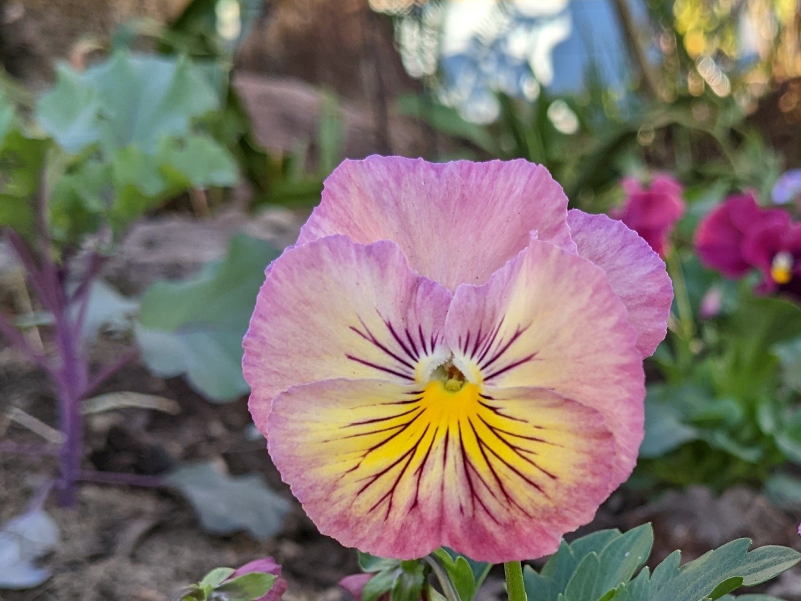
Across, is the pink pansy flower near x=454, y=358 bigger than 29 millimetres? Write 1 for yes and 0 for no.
1
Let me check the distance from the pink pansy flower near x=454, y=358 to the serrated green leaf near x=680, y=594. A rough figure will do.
around 56 millimetres
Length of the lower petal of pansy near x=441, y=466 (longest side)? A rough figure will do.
around 48 millimetres
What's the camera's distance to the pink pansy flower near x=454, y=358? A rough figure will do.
around 190 millimetres
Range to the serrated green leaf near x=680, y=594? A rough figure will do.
around 214 millimetres
